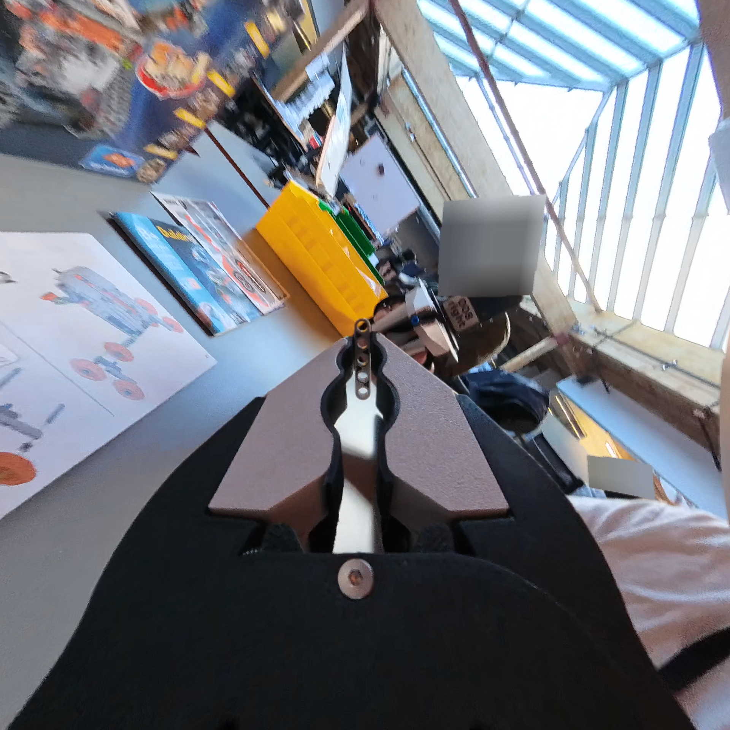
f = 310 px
1. How far away does the open instruction sheet at [79, 335] sit from the point where this was shot? Answer in centimeters. Answer in JSON.
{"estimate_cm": 17.3}
2. the surface at [684, 60] or the yellow bin at [320, 256] nearer to camera
Answer in JSON.
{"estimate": "yellow bin at [320, 256]"}
3. Which one is more in the foreground, the thin grey beam at [362, 363] or the grey table at [245, 355]? Answer in JSON.
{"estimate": "thin grey beam"}
4. camera to the surface at [341, 128] distance pls
Answer in centimeters. Answer in JSON.
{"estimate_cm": 122.7}
5. farther from camera: the large printed box at [130, 91] than the surface at [441, 0]? Answer in JSON.
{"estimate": false}
